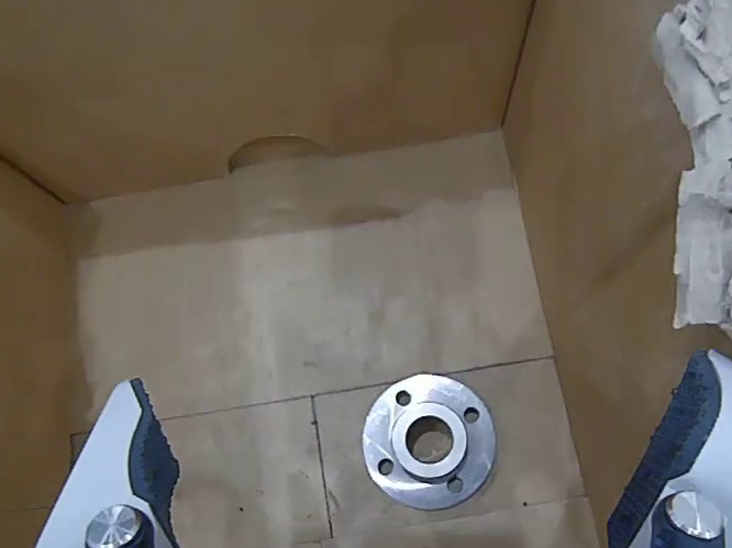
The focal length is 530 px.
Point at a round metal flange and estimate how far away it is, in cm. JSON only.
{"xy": [428, 435], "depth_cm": 22.1}
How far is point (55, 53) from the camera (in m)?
0.169
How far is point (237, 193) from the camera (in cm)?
24.8
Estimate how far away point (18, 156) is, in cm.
21.5
